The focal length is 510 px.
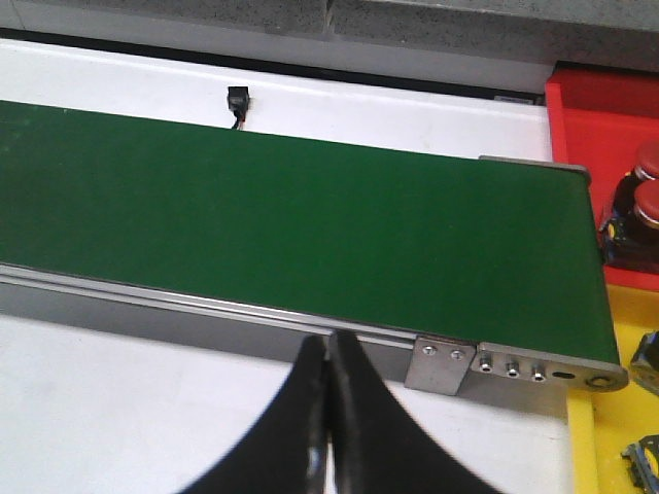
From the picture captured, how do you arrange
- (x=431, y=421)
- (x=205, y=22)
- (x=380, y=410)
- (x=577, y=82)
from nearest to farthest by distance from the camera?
1. (x=380, y=410)
2. (x=431, y=421)
3. (x=577, y=82)
4. (x=205, y=22)

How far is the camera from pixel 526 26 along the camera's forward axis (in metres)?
0.453

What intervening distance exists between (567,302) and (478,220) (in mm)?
74

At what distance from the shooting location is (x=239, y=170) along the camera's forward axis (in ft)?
1.196

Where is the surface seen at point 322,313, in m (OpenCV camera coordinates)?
(-0.002, 0.045, 0.293)

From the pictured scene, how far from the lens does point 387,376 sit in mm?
334

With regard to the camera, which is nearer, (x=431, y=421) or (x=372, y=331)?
(x=372, y=331)

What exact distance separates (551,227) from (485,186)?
51 millimetres

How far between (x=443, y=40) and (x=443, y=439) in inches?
13.90

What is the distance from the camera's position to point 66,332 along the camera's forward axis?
36.2 cm

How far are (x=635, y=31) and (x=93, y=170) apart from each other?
454 mm

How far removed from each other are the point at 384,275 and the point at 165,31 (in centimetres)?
40.3

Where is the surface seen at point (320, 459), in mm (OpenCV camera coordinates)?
(-1, 30, 69)

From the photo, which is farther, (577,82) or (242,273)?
(577,82)

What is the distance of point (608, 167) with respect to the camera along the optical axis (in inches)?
18.19

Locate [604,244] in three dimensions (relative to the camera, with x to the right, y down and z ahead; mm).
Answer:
(205, 7, 375)

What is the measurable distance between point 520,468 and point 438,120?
32.2 centimetres

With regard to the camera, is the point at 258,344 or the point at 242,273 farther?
the point at 258,344

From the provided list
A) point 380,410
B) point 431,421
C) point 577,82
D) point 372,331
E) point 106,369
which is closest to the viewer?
point 380,410

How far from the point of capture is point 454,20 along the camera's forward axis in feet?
1.515

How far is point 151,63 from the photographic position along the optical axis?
56.6 centimetres

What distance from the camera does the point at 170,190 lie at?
352mm

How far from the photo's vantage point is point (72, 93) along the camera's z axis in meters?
0.533
